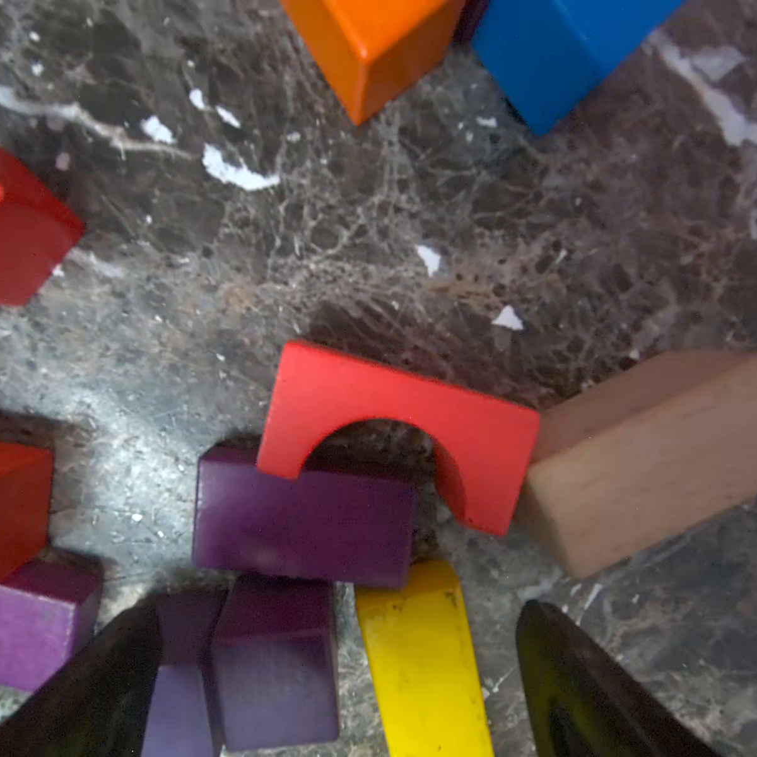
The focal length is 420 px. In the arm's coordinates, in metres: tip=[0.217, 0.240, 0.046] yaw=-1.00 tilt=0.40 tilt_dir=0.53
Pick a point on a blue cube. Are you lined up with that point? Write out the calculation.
Blue cube: pixel (549, 48)
Where the gripper would land: (333, 584)
Gap right in the picture ≈ 0.047 m
Gap up in the picture ≈ 0.122 m
Picture right, in the arm's axes = (cos(yaw), sin(yaw)) = (cos(-1.00), sin(-1.00)) = (0.540, -0.841)
Picture up, in the arm's axes = (-sin(yaw), cos(yaw)) = (0.841, 0.540)
Move = gap right * picture right + gap up * picture up = 0.047 * (0.540, -0.841) + 0.122 * (0.841, 0.540) = (0.128, 0.026) m
New position = tip + move = (0.217, 0.240) + (0.128, 0.026) = (0.345, 0.266) m
Distance to move = sqrt(0.128^2 + 0.026^2) = 0.131 m
Lined up (within 0.02 m)? 0.131 >= 0.02, so no
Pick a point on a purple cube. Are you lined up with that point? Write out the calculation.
Purple cube: pixel (327, 527)
Where the gripper would land: (333, 584)
Gap right in the picture ≈ -0.002 m
Gap up in the picture ≈ 0.016 m
Picture right, in the arm's axes = (cos(yaw), sin(yaw)) = (cos(-1.00), sin(-1.00)) = (0.540, -0.841)
Picture up, in the arm's axes = (-sin(yaw), cos(yaw)) = (0.841, 0.540)
Move = gap right * picture right + gap up * picture up = -0.002 * (0.540, -0.841) + 0.016 * (0.841, 0.540) = (0.012, 0.010) m
New position = tip + move = (0.217, 0.240) + (0.012, 0.010) = (0.229, 0.250) m
Distance to move = sqrt(0.012^2 + 0.010^2) = 0.016 m
Lined up (within 0.02 m)? 0.016 < 0.02, so yes
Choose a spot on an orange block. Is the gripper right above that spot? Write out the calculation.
Orange block: pixel (377, 43)
Where the gripper would land: (333, 584)
Gap right in the picture ≈ 0.008 m
Gap up in the picture ≈ 0.118 m
Picture right, in the arm's axes = (cos(yaw), sin(yaw)) = (cos(-1.00), sin(-1.00)) = (0.540, -0.841)
Picture up, in the arm's axes = (-sin(yaw), cos(yaw)) = (0.841, 0.540)
Move = gap right * picture right + gap up * picture up = 0.008 * (0.540, -0.841) + 0.118 * (0.841, 0.540) = (0.104, 0.057) m
New position = tip + move = (0.217, 0.240) + (0.104, 0.057) = (0.321, 0.297) m
Distance to move = sqrt(0.104^2 + 0.057^2) = 0.119 m
Lined up (within 0.02 m)? 0.119 >= 0.02, so no
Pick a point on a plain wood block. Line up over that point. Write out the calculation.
Plain wood block: pixel (675, 440)
Where the gripper would land: (333, 584)
Gap right in the picture ≈ 0.079 m
Gap up in the picture ≈ 0.041 m
Picture right, in the arm's axes = (cos(yaw), sin(yaw)) = (cos(-1.00), sin(-1.00)) = (0.540, -0.841)
Picture up, in the arm's axes = (-sin(yaw), cos(yaw)) = (0.841, 0.540)
Move = gap right * picture right + gap up * picture up = 0.079 * (0.540, -0.841) + 0.041 * (0.841, 0.540) = (0.077, -0.044) m
New position = tip + move = (0.217, 0.240) + (0.077, -0.044) = (0.294, 0.196) m
Distance to move = sqrt(0.077^2 + (-0.044)^2) = 0.089 m
Lined up to begin with (within 0.02 m)? 0.089 >= 0.02, so no
